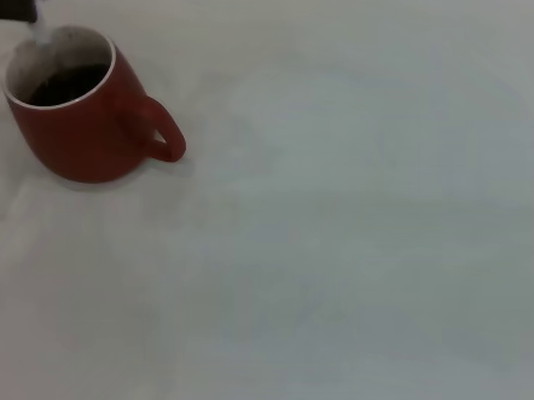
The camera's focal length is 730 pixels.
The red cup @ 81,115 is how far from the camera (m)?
0.511 m
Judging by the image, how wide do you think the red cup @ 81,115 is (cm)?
9.9 cm
